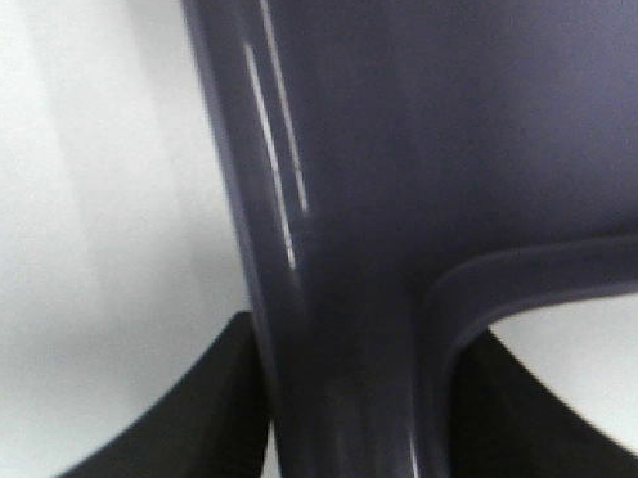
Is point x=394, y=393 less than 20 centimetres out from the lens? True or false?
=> true
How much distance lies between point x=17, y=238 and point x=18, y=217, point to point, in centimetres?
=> It's about 0.4 centimetres.
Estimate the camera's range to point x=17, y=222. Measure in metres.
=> I'd estimate 0.120 metres.
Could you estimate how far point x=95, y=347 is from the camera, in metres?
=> Approximately 0.126 metres.
